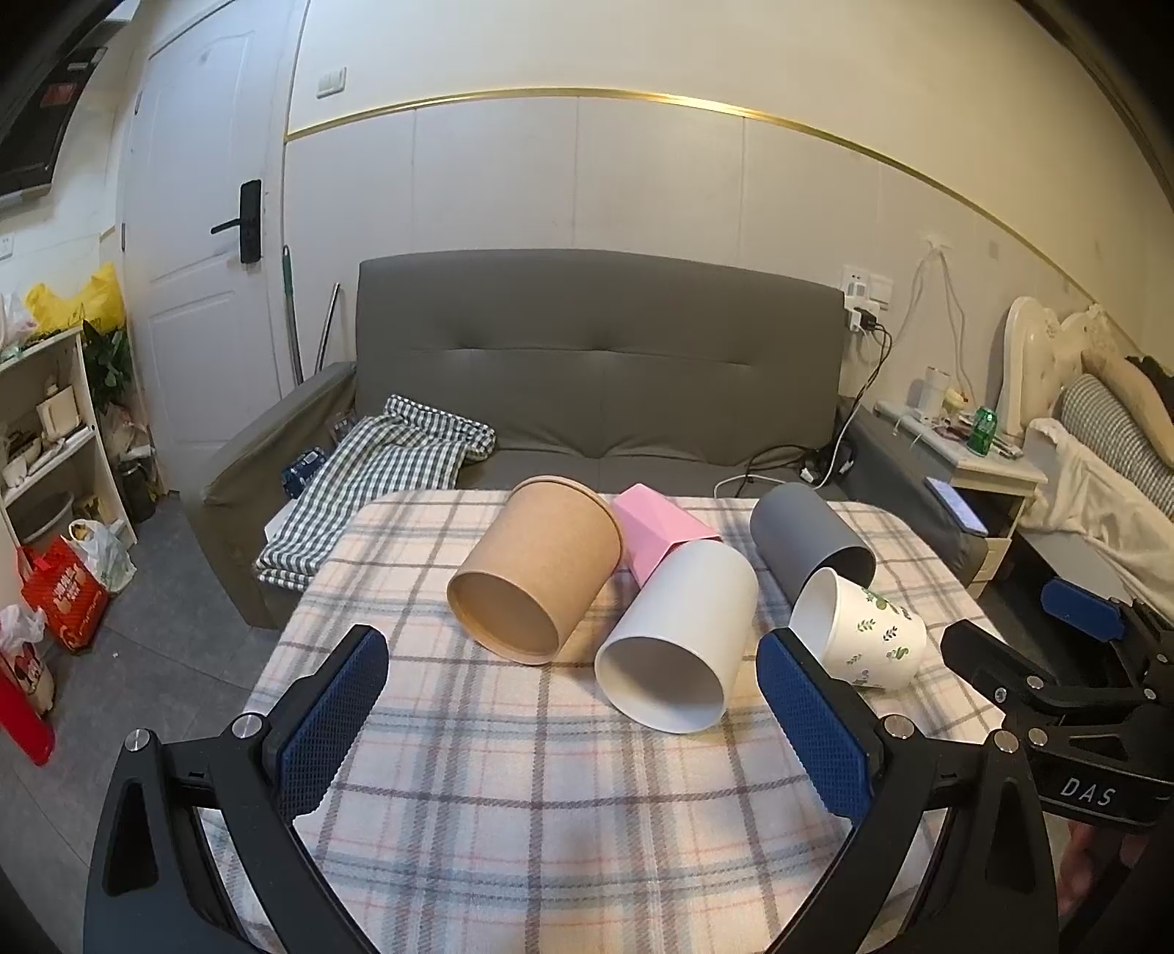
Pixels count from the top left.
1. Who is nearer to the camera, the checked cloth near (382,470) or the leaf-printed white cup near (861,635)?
the leaf-printed white cup
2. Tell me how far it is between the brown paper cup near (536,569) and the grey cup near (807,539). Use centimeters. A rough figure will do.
19 cm
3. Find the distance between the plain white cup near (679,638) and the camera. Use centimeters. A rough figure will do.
19 cm
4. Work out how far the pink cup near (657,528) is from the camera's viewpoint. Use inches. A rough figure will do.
12 in
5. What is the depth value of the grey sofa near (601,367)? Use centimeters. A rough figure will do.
93 cm
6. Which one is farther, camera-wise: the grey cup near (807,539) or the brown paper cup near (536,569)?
the grey cup
